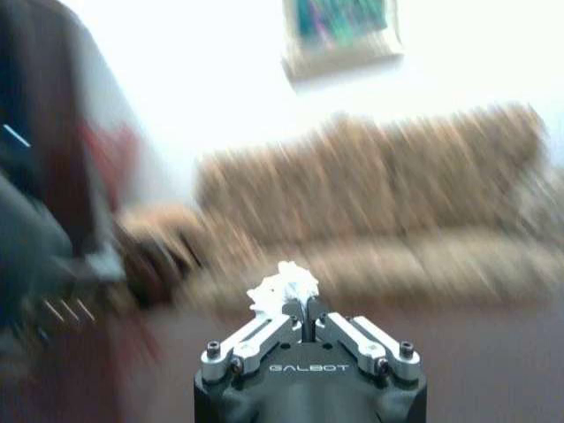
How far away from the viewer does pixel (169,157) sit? 229.1 centimeters
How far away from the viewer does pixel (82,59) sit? 240.8 centimeters
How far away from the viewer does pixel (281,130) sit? 207.1 centimeters
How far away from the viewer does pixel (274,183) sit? 179.1 centimeters
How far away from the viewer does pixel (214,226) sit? 153.9 centimeters
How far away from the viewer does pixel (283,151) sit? 179.5 centimeters
